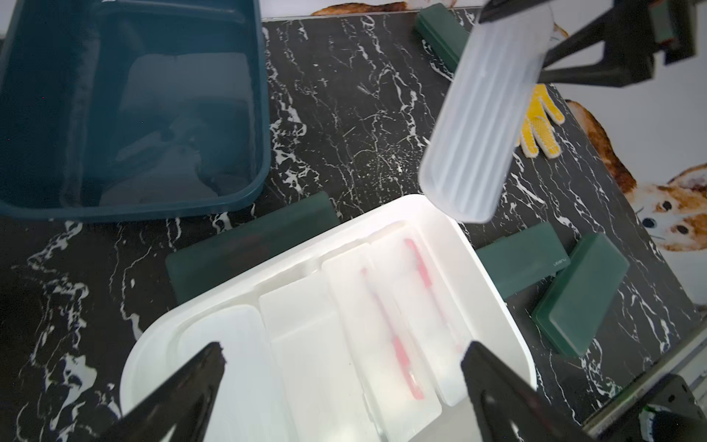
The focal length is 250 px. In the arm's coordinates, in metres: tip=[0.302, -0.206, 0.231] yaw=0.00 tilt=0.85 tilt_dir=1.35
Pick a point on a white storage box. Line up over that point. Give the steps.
White storage box: pixel (161, 337)
Spot straight below the gripper: (304, 327)
Error right in the image ≈ -0.123 m
Error up in the image ≈ -0.004 m
Image right, in the arm's axes = (cos(yaw), sin(yaw)) = (cos(0.00), sin(0.00)) = (1.000, 0.000)
Image up, in the arm's axes = (-sin(yaw), cos(yaw)) = (0.000, 1.000)
Move = error right × image right + error up × image up = -0.123 × (1.000, 0.000) + (-0.004) × (0.000, 1.000) = (-0.123, -0.004) m
Goal = tip + move = (0.302, -0.206) + (-0.123, -0.004) = (0.179, -0.210) m
Distance to move = √((-0.123)² + (-0.004)²) = 0.123 m
Lined up before the move (within 0.02 m)? 0.123 ≥ 0.02, so no
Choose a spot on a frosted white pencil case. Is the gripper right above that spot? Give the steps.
Frosted white pencil case: pixel (482, 114)
Spot straight below the gripper: (304, 327)
Error right in the image ≈ 0.112 m
Error up in the image ≈ 0.147 m
Image right, in the arm's axes = (cos(yaw), sin(yaw)) = (cos(0.00), sin(0.00)) = (1.000, 0.000)
Image up, in the arm's axes = (-sin(yaw), cos(yaw)) = (0.000, 1.000)
Move = error right × image right + error up × image up = 0.112 × (1.000, 0.000) + 0.147 × (0.000, 1.000) = (0.112, 0.147) m
Goal = tip + move = (0.302, -0.206) + (0.112, 0.147) = (0.414, -0.059) m
Distance to move = √(0.112² + 0.147²) = 0.185 m
Lined up (within 0.02 m)? 0.185 ≥ 0.02, so no
